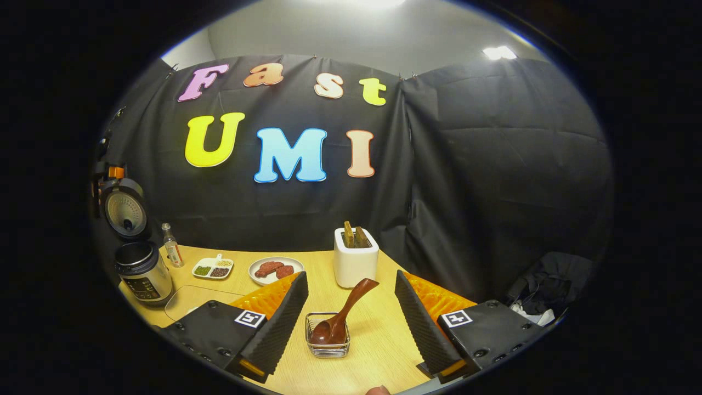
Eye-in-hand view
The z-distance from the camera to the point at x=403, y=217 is 106 cm.
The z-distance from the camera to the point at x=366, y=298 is 45 cm.
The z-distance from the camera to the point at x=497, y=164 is 64 cm.
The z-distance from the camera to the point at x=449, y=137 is 86 cm.
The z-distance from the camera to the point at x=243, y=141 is 69 cm.
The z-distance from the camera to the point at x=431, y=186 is 97 cm.
